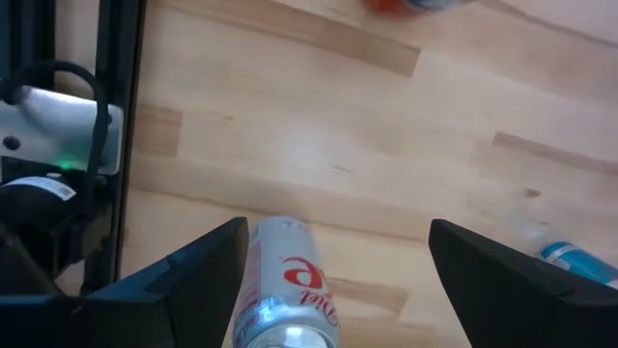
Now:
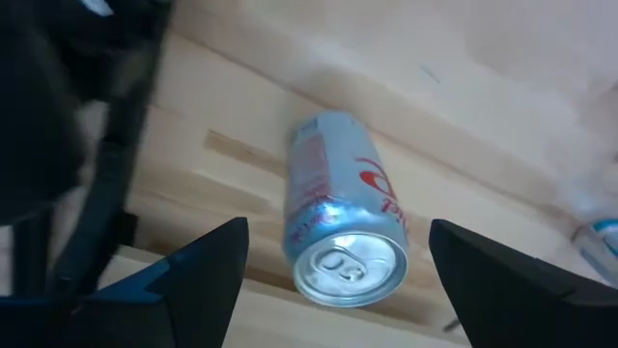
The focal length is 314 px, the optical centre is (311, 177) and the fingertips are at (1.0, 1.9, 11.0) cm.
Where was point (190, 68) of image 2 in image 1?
[149, 210]
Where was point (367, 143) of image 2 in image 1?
[301, 238]
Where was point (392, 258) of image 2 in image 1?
[321, 342]
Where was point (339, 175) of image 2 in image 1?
[267, 279]
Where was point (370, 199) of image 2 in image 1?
[290, 295]
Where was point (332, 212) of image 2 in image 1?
[260, 314]
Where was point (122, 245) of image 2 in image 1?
out of view
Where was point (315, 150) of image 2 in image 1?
[254, 257]
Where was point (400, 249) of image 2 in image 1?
[324, 335]
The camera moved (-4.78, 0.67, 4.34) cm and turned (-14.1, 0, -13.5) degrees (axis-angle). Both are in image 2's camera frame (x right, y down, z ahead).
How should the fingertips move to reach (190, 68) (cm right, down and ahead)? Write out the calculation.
Match in image 1: (149, 210)
Lens distortion: small
Corrected for the turn = (149, 210) rotated by (14.1, 0, 13.5) degrees = (152, 93)
Shift in x = 152 - 190 = -38 px
Pixels from centre = 152 - 311 = -159 px
Depth = (focal length × move right - pixels from centre × move ahead) / shift = (314 × (-4.78) - (-159) × 4.34) / (-38) = (-1500.92 - (-690.06)) / (-38) = -810.86 / (-38) = 21.3 cm
Right of the camera = (x - centre x) × depth / focal length = (190 - 311) × 21.3 / 314 = -8.2 cm
Down from the camera = (y - centre y) × depth / focal length = (68 - 177) × 21.3 / 314 = -7.4 cm
Offset = (right, down, depth) - fingertips = (-8.2, -7.4, 21.3) - (1.0, 1.9, 11.0) = (-9.2, -9.3, 10.3) cm
Between the fingers? no
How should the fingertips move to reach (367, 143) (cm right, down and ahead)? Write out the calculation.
Match in image 1: (301, 238)
Lens distortion: small
Corrected for the turn = (301, 238) rotated by (14.1, 0, 13.5) degrees = (296, 157)
Shift in x = 296 - 367 = -71 px
Pixels from centre = 296 - 311 = -15 px
Depth = (focal length × move right - pixels from centre × move ahead) / shift = (314 × (-4.78) - (-15) × 4.34) / (-71) = (-1500.92 - (-65.1)) / (-71) = -1435.82 / (-71) = 20.2 cm
Right of the camera = (x - centre x) × depth / focal length = (367 - 311) × 20.2 / 314 = 3.6 cm
Down from the camera = (y - centre y) × depth / focal length = (143 - 177) × 20.2 / 314 = -2.2 cm
Offset = (right, down, depth) - fingertips = (3.6, -2.2, 20.2) - (1.0, 1.9, 11.0) = (2.6, -4.1, 9.2) cm
Between the fingers? no
